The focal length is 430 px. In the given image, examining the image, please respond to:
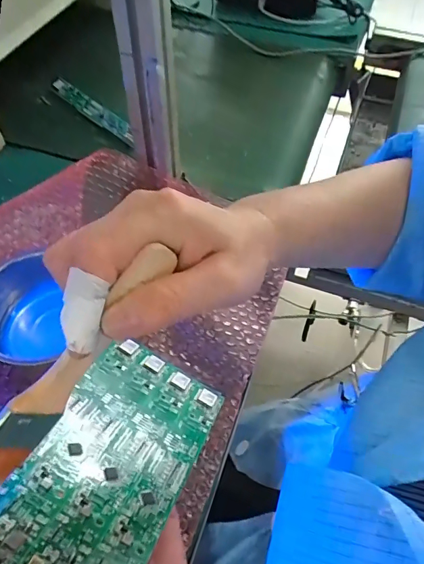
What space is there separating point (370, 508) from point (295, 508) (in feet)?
0.15

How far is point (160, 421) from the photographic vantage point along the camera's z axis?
1.015 feet

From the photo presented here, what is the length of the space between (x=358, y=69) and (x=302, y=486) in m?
0.81

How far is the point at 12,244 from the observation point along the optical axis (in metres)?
0.49

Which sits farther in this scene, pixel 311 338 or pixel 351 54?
pixel 311 338

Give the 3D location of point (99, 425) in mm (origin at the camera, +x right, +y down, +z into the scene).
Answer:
(-74, 94, 279)

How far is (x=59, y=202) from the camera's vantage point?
0.49 meters

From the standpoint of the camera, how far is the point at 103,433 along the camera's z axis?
0.902ft

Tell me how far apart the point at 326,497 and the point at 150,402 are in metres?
0.15

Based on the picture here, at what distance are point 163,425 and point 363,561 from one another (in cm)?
15.7

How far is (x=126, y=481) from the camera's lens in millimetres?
253

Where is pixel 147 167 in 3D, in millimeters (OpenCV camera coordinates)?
(-76, -137, 509)

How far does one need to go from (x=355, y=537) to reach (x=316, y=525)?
2.3 cm

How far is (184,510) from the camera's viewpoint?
35.3 centimetres

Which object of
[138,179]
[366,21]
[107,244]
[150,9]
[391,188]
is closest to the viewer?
[107,244]

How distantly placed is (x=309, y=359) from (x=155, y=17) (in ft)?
3.55

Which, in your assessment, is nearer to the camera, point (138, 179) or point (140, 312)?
point (140, 312)

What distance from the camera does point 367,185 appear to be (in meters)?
0.30

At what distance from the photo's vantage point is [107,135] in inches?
25.14

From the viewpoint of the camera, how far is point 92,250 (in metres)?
0.17

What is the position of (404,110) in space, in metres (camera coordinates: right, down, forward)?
(0.289, -0.258, 0.640)

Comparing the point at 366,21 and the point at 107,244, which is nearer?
the point at 107,244

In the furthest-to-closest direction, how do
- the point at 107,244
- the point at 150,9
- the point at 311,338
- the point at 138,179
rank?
1. the point at 311,338
2. the point at 138,179
3. the point at 150,9
4. the point at 107,244
